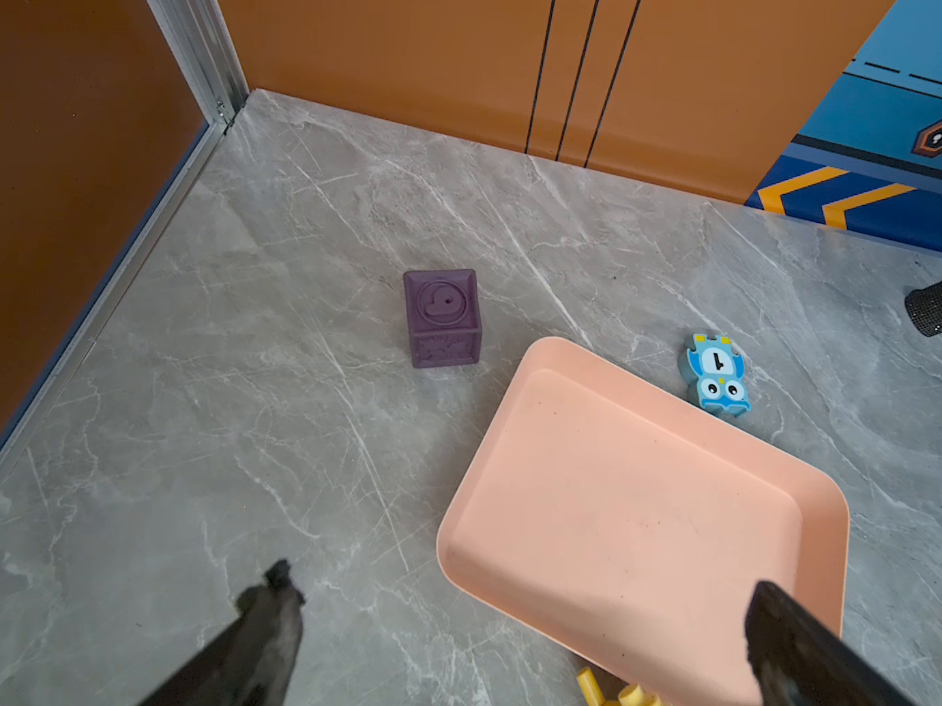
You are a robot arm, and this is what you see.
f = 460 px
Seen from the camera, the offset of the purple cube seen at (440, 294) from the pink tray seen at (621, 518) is 13.9 cm to the left, 16.1 cm up and 0.0 cm forward.
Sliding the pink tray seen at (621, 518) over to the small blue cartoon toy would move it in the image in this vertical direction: up.
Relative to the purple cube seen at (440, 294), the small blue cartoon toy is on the right in the image.
